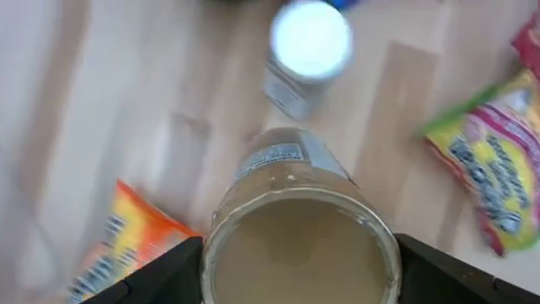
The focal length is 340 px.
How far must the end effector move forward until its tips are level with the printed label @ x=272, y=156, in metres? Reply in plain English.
The forward offset of the printed label @ x=272, y=156 from the gripper's fingertips along the tool axis is 0.029 m.
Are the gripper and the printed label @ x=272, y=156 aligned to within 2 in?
Yes
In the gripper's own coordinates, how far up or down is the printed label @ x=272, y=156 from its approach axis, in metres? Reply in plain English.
For the arm to point straight at the printed label @ x=272, y=156, its up/down shift in the end effector's frame is 0.024 m up.
